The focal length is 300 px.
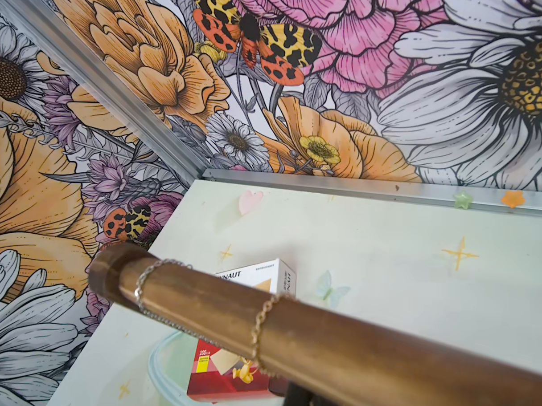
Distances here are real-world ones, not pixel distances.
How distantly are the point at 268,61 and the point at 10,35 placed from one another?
1.359 ft

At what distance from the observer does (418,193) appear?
0.360 m

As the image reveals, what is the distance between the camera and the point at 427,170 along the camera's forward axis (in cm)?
34.7

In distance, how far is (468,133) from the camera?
0.275 m

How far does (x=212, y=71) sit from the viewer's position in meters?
0.405

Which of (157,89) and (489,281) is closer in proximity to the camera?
(489,281)

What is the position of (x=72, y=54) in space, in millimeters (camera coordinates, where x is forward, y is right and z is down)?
(531, -313, -223)

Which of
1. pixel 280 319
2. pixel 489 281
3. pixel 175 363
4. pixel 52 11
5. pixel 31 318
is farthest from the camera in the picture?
pixel 31 318

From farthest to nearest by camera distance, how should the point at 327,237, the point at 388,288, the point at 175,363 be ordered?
the point at 175,363, the point at 327,237, the point at 388,288

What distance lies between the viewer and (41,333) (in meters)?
0.559

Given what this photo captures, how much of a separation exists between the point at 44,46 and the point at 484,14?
1.973 ft

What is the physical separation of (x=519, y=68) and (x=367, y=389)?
0.857 ft

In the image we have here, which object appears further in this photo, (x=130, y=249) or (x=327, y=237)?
(x=327, y=237)

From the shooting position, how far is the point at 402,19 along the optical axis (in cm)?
22.6

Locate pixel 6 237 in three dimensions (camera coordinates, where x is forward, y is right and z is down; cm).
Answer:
(51.8, -39.9, 4.9)

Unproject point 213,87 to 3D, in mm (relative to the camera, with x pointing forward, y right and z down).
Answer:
(434, -77, -149)

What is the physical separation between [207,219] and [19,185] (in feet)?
0.923

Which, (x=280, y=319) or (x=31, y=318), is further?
(x=31, y=318)

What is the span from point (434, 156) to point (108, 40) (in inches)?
18.71

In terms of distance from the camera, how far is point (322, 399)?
72 millimetres

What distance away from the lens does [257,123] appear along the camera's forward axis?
0.453m

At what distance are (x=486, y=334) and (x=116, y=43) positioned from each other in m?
0.570

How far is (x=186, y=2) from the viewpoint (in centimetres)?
33.1
